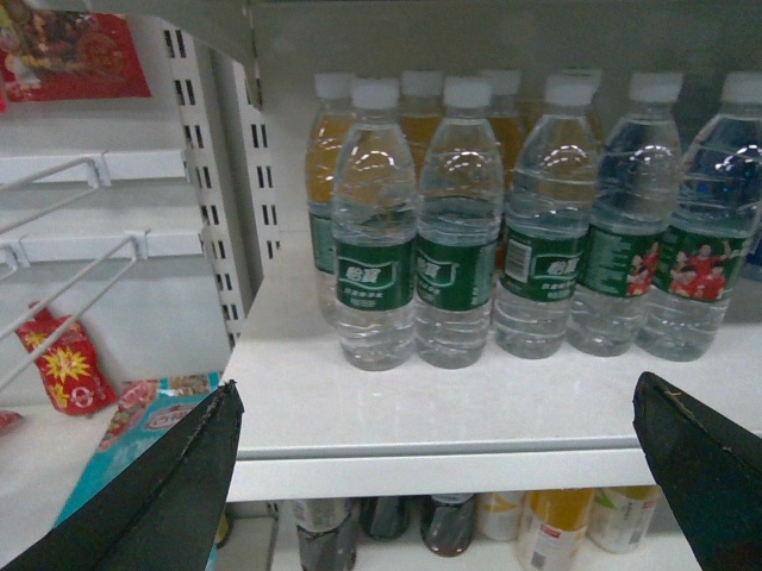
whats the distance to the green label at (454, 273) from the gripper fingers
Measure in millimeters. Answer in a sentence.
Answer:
The separation between the fingertips and the green label at (454, 273) measures 258 millimeters.
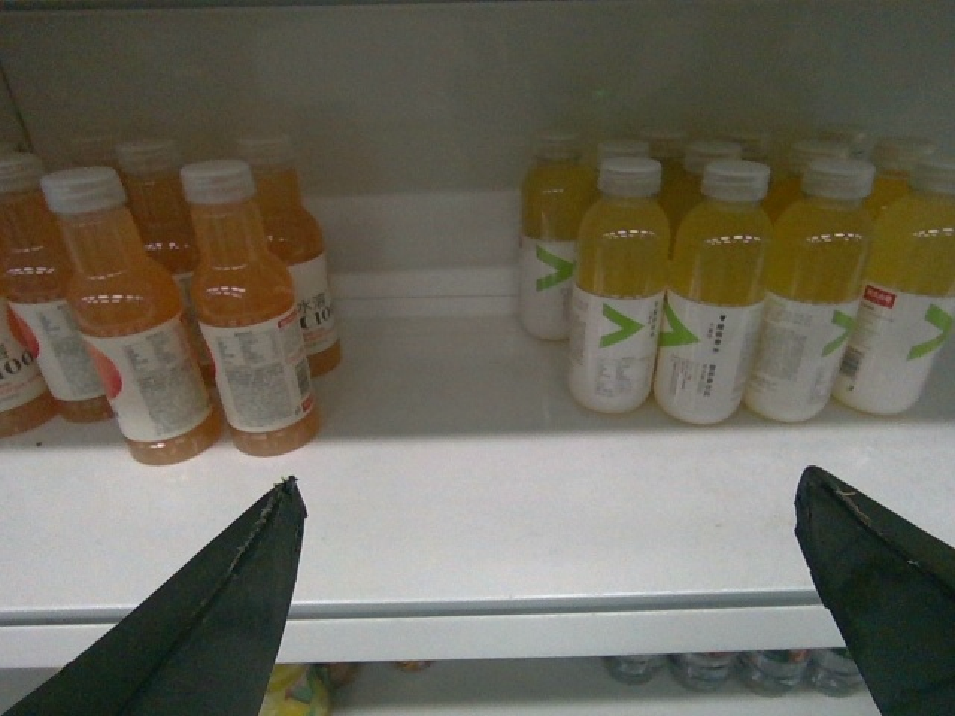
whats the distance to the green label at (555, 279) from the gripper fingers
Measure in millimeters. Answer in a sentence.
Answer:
The separation between the fingertips and the green label at (555, 279) measures 400 millimeters.
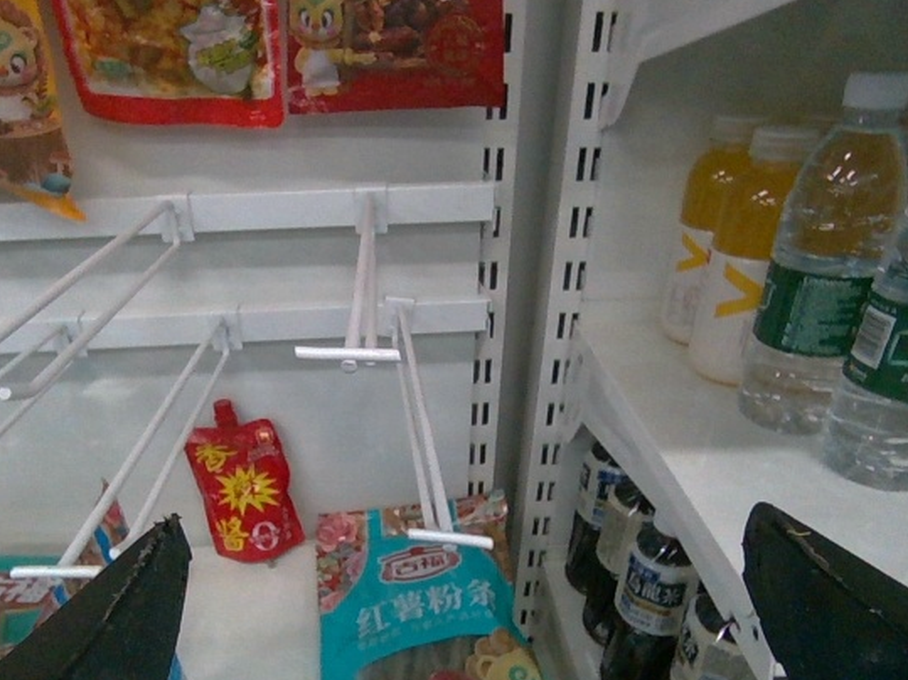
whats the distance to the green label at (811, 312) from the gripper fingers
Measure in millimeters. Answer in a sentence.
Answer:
The separation between the fingertips and the green label at (811, 312) measures 402 millimeters.
